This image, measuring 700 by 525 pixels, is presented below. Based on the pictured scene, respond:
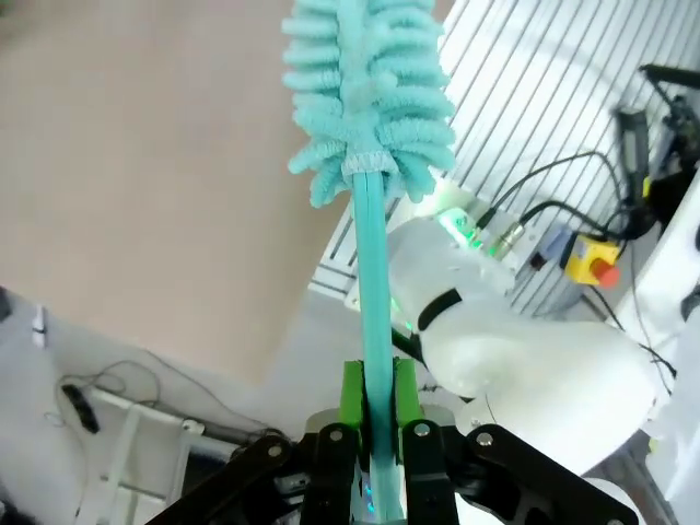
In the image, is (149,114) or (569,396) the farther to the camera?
(149,114)

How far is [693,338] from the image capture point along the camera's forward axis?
45.7 cm

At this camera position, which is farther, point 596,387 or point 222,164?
point 222,164

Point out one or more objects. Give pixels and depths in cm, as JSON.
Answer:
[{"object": "duster handle", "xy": [372, 275], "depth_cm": 12.2}]

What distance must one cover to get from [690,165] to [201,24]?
74.2 centimetres

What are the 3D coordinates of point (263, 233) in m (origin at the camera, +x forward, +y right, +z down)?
(0.396, -0.093, -0.036)

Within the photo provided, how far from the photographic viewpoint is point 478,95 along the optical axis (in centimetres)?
48.5

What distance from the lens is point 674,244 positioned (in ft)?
1.672

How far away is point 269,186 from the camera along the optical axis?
14.68 inches

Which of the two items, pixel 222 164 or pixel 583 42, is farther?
pixel 583 42

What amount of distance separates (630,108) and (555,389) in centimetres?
51.3

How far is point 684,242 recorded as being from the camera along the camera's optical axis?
511mm

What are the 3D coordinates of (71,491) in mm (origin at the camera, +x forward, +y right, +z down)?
(2090, -2123, 1668)

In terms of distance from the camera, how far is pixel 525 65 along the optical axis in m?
0.469

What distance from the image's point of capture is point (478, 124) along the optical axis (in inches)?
19.81

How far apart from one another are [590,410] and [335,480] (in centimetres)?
23.2

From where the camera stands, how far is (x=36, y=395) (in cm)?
159.7

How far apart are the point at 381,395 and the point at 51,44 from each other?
43.1 cm
